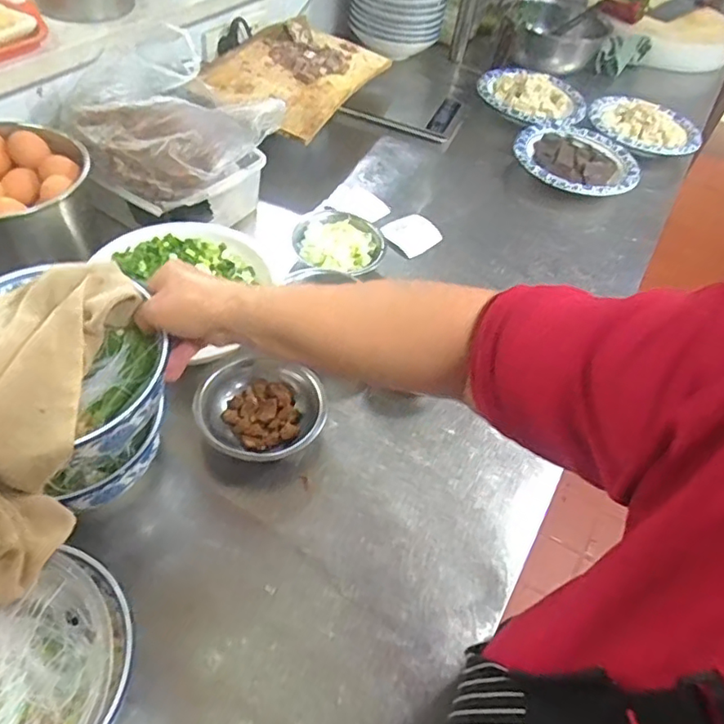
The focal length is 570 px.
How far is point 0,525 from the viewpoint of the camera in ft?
1.225

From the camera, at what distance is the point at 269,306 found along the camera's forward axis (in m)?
0.400

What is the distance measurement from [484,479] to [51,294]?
436 millimetres

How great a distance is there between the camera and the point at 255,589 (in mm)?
498

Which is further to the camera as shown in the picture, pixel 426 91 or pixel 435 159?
pixel 426 91

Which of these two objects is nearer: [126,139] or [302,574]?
[302,574]

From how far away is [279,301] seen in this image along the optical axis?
39.9cm

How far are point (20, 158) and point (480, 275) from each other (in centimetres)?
61.3

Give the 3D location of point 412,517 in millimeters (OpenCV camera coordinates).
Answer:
(50, 154, 564)

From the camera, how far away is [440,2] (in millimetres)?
1196

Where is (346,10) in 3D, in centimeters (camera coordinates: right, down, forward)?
(-3.2, -74.8, 120.9)

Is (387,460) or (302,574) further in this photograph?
(387,460)

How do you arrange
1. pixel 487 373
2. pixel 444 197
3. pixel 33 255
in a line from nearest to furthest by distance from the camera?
1. pixel 487 373
2. pixel 33 255
3. pixel 444 197

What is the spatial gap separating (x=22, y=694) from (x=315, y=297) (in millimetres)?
305

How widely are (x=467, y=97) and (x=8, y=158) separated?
81.9cm

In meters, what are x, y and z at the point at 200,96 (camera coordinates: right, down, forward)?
(-0.238, -0.391, 0.838)

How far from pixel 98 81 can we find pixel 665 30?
1.413 metres

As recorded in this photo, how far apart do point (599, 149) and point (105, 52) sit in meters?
0.839

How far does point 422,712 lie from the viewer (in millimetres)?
459

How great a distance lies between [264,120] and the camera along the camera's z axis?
2.296 ft

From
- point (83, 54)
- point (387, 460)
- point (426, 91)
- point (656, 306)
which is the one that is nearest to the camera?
point (656, 306)

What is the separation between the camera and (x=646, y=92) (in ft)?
4.852

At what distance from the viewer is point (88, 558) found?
0.428 meters
